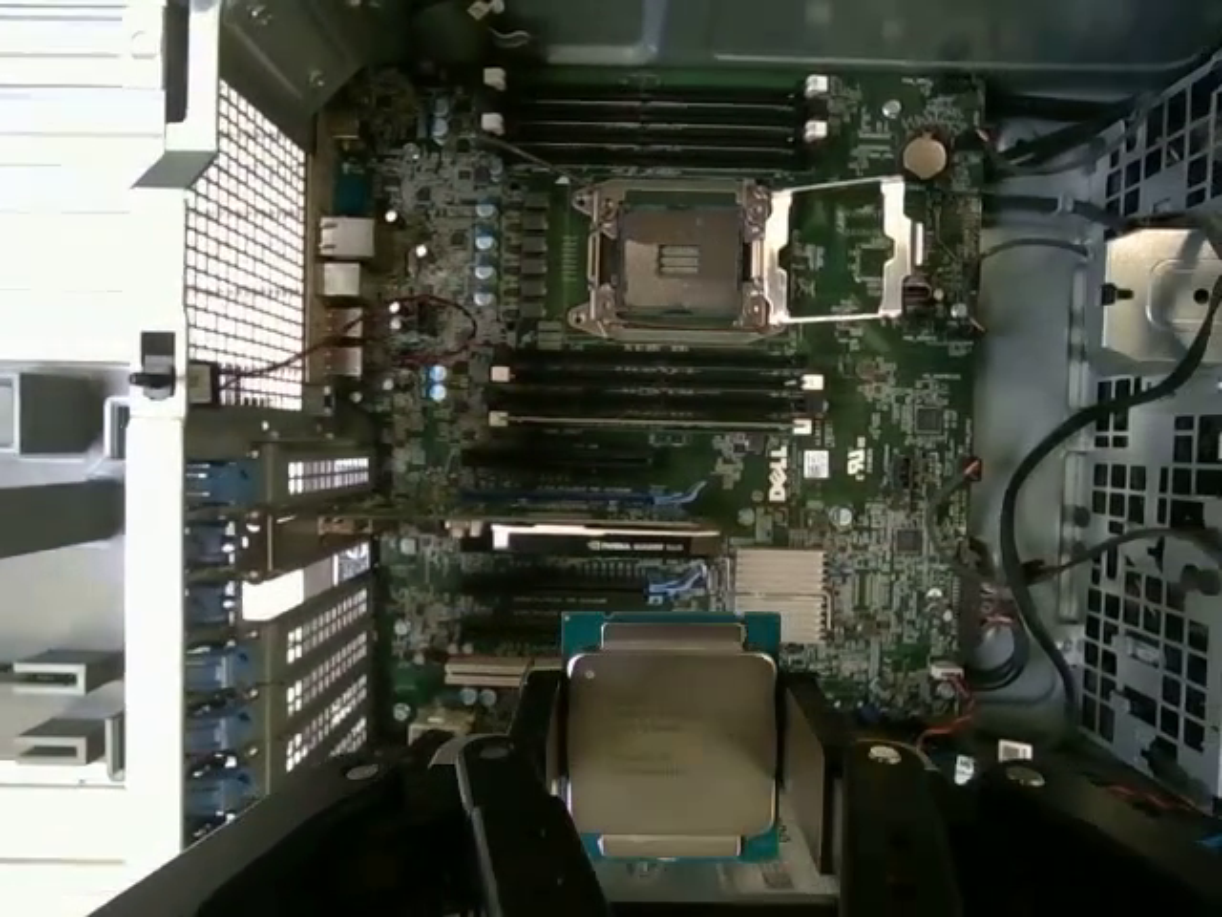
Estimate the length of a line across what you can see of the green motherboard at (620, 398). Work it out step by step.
Actual size: about 29.2 cm
Edges: (365, 398), (970, 398)
Size in pixels = 970 - 365 = 605 px
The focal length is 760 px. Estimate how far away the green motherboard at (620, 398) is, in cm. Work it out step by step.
Distance from the camera = focal length * actual size / size in pixels = 760 * 29.2 / 605 = 36.7 cm
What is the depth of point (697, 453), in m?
0.364
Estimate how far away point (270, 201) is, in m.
0.290
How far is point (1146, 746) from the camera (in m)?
0.325
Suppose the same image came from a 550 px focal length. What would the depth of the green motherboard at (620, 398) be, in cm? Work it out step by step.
Distance from the camera = focal length * actual size / size in pixels = 550 * 29.2 / 605 = 26.5 cm
